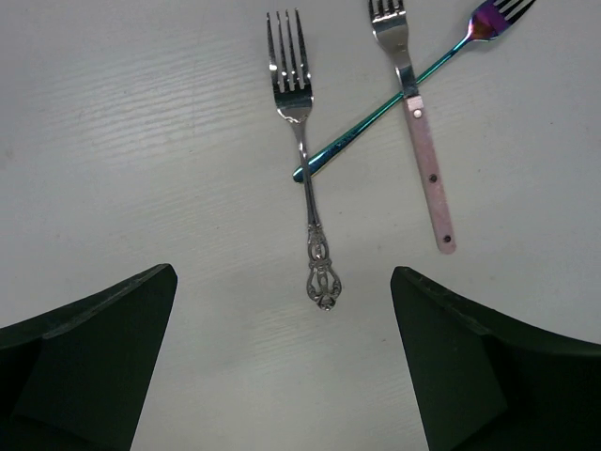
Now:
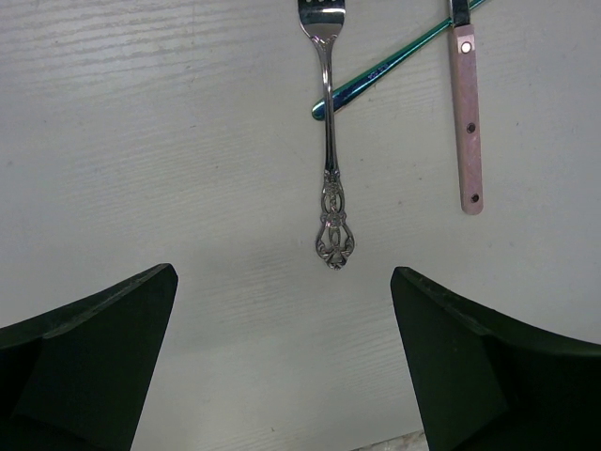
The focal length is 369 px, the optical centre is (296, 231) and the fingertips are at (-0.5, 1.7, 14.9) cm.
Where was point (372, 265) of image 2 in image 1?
[360, 304]
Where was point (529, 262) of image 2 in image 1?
[512, 295]
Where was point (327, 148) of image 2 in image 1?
[308, 205]
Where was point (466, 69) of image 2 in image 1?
[420, 130]
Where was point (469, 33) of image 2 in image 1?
[418, 102]
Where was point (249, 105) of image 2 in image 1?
[240, 176]
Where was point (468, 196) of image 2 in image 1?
[440, 238]
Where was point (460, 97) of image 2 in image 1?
[419, 153]
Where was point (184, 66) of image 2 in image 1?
[187, 150]
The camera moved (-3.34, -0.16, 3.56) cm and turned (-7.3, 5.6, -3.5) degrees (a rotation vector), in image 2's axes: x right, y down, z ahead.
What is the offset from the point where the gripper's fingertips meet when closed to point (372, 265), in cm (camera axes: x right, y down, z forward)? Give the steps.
In image 1: (360, 304)
Lens distortion: small
Corrected for the turn = (360, 304) rotated by (7.3, -5.6, 3.5) degrees = (320, 258)
Shift in x = 320 − 372 = -52 px
Pixels from centre = 320 − 296 = 24 px
Depth = (focal length × move right − pixels from centre × move ahead) / shift = (369 × (-3.34) − 24 × 3.56) / (-52) = (-1232.46 − 85.44) / (-52) = -1317.9 / (-52) = 25.3 cm
Right of the camera = (x − centre x) × depth / focal length = (372 − 296) × 25.3 / 369 = 5.2 cm
Down from the camera = (y − centre y) × depth / focal length = (265 − 231) × 25.3 / 369 = 2.3 cm
Offset = (right, down, depth) − fingertips = (5.2, 2.3, 25.3) − (-0.5, 1.7, 14.9) = (5.7, 0.6, 10.4) cm
Between the fingers? no
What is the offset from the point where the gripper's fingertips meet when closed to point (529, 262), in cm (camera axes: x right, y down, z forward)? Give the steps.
In image 1: (512, 295)
Lens distortion: small
Corrected for the turn = (512, 295) rotated by (7.3, -5.6, 3.5) degrees = (461, 257)
Shift in x = 461 − 529 = -68 px
Pixels from centre = 461 − 296 = 165 px
Depth = (focal length × move right − pixels from centre × move ahead) / shift = (369 × (-3.34) − 165 × 3.56) / (-68) = (-1232.46 − 587.4) / (-68) = -1819.86 / (-68) = 26.8 cm
Right of the camera ≈ 17.1 cm
Down from the camera ≈ 2.3 cm
Offset = (right, down, depth) − fingertips = (17.1, 2.3, 26.8) − (-0.5, 1.7, 14.9) = (17.6, 0.6, 11.9) cm
Between the fingers? no
